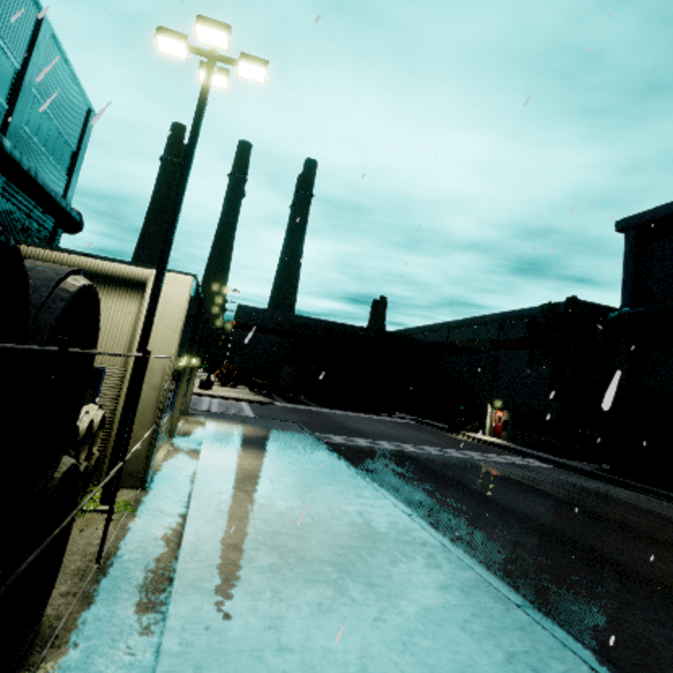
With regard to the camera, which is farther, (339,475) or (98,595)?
(339,475)

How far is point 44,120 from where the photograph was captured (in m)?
23.6

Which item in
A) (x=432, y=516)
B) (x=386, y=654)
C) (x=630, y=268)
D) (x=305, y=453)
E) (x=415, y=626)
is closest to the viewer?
(x=386, y=654)

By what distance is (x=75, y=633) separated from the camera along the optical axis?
6.44m

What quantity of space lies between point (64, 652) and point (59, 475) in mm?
1910

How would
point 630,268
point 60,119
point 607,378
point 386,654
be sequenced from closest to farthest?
point 386,654, point 60,119, point 630,268, point 607,378

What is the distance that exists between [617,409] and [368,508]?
23234mm

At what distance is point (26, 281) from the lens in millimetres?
3453

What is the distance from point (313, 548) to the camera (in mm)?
9735

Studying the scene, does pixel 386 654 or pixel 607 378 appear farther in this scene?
pixel 607 378

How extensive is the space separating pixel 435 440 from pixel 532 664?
103ft

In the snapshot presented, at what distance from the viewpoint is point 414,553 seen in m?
10.1

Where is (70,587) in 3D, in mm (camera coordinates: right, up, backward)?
(-3349, -3174, -7535)

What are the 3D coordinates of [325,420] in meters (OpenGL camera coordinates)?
(-0.57, -6.12, -40.26)

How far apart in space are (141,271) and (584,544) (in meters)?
13.3

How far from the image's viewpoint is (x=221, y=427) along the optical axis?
2525 centimetres

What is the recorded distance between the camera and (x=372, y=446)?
2822 centimetres

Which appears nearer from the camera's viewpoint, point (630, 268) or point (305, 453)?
point (305, 453)

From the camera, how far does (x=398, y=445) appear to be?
30.8 metres

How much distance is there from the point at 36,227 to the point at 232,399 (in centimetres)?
2467

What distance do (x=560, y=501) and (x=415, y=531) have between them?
33.7 feet

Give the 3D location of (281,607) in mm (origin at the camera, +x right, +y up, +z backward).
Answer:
(-647, -3455, -7278)

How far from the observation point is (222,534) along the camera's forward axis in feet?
32.6
